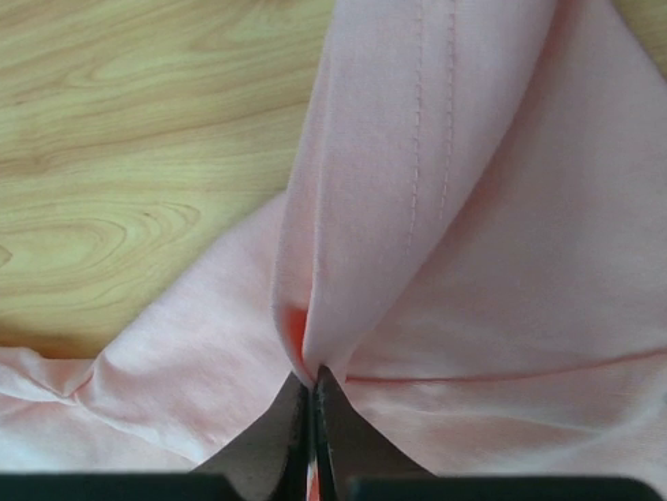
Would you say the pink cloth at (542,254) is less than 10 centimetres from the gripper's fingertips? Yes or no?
yes
